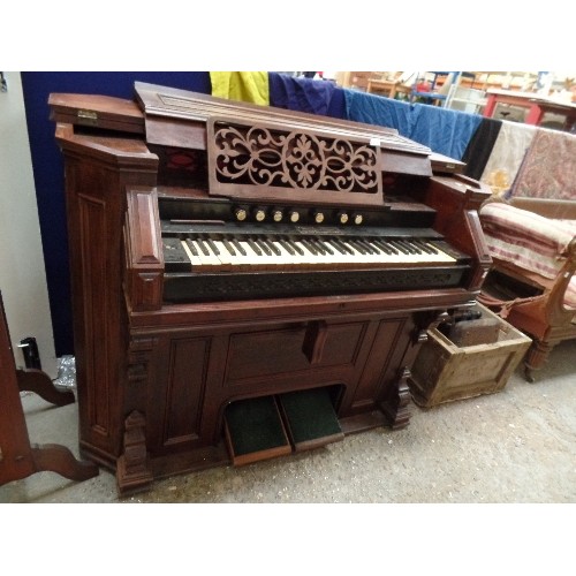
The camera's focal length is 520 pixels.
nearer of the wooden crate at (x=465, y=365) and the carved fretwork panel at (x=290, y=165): carved fretwork panel
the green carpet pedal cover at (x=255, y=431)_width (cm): 19.1
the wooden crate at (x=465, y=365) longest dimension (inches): 20.5
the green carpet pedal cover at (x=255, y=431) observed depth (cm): 170.4
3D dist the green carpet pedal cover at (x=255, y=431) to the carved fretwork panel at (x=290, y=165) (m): 0.862
